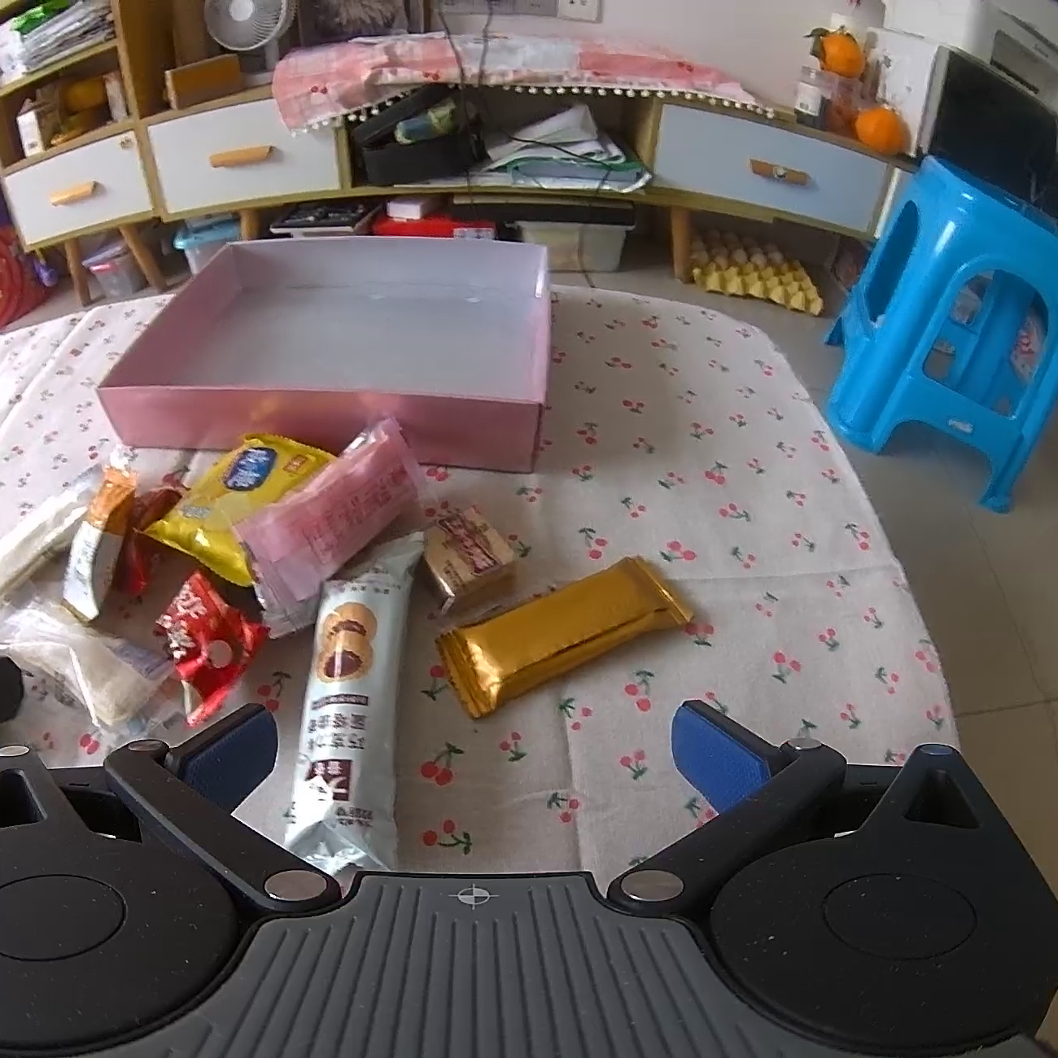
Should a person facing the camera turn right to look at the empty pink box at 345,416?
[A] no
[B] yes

[B] yes

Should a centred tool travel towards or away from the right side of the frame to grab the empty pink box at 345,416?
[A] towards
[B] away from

[B] away from

